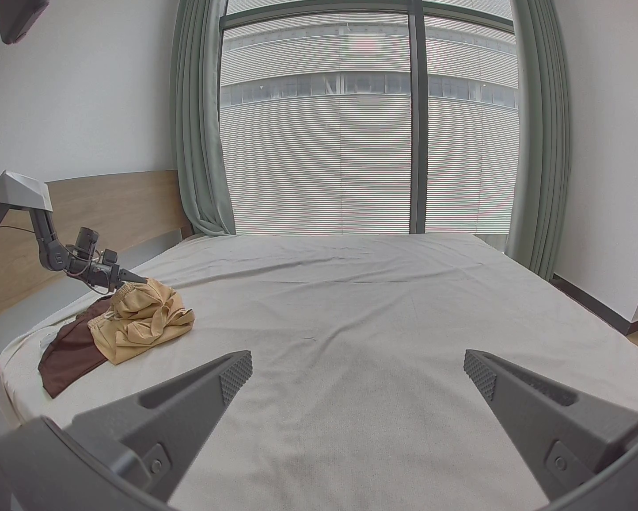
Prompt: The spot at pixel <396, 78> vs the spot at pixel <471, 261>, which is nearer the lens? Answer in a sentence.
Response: Of the two, the spot at pixel <396, 78> and the spot at pixel <471, 261>, the one nearest the camera is the spot at pixel <471, 261>.

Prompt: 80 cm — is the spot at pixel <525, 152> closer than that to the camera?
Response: no

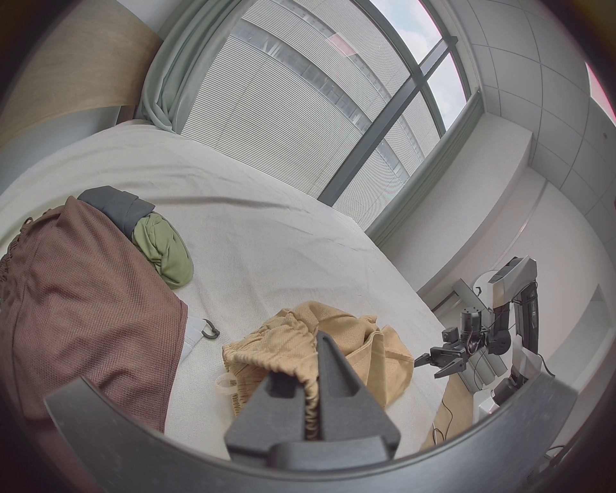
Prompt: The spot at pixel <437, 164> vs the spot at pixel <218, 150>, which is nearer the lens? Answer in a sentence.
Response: Of the two, the spot at pixel <437, 164> and the spot at pixel <218, 150>, the one nearest the camera is the spot at pixel <218, 150>.

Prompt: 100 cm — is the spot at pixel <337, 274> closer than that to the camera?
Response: yes

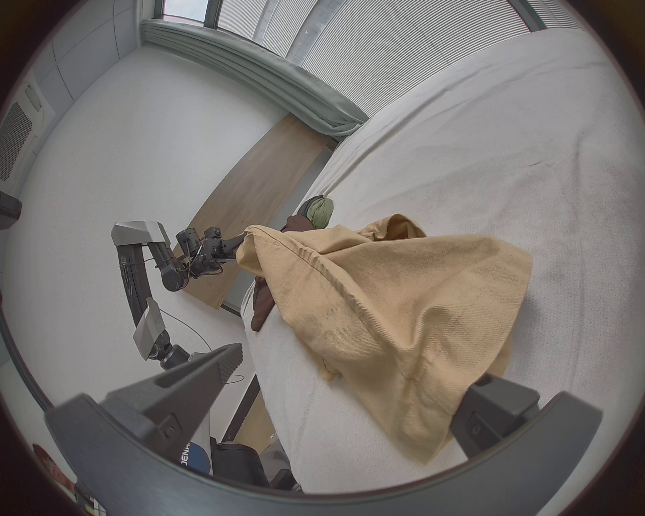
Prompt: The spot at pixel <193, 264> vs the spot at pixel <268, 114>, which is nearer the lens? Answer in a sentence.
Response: Of the two, the spot at pixel <193, 264> and the spot at pixel <268, 114>, the one nearest the camera is the spot at pixel <193, 264>.

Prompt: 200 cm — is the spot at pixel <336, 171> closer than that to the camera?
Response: yes

